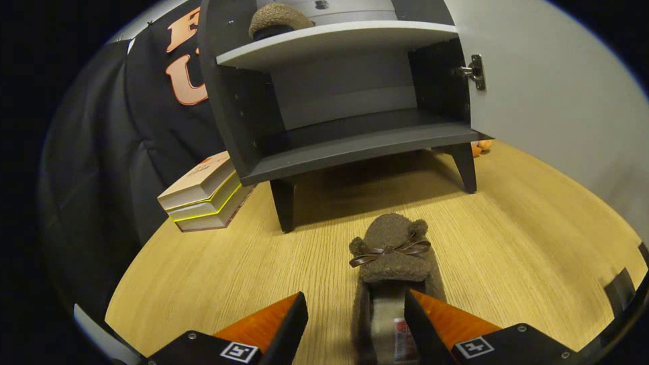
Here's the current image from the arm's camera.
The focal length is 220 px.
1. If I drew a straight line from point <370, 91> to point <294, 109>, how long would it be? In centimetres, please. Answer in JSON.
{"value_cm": 17.1}
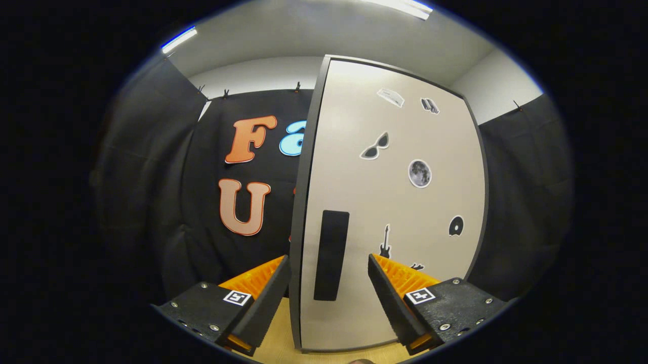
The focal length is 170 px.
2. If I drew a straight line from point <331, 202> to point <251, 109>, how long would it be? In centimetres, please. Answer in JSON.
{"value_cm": 88.9}
